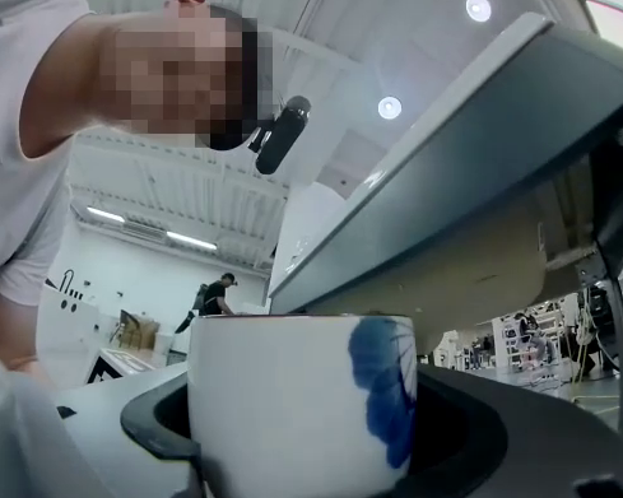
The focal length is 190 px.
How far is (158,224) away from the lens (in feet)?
12.68

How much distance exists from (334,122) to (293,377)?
2285mm

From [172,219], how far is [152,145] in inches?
70.40

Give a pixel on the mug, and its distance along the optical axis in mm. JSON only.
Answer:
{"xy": [301, 429], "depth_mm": 49}

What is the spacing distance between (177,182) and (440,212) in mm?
3913

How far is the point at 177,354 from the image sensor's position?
334.5cm

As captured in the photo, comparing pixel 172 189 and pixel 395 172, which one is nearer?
pixel 395 172

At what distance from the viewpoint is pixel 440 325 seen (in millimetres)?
236

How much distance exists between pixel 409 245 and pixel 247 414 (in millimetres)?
132

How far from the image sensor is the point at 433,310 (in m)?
0.20

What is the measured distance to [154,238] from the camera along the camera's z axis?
13.347 feet

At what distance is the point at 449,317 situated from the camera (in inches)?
8.38

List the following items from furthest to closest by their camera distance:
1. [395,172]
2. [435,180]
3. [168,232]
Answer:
[168,232], [395,172], [435,180]

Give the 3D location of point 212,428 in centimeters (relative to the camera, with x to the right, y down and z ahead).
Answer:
(-3.8, 6.9, 5.1)

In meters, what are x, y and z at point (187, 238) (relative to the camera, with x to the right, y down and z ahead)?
(-2.745, -0.268, 3.842)

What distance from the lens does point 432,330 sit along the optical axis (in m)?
0.25

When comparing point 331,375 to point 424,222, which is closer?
point 331,375

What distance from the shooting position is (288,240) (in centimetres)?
217.5
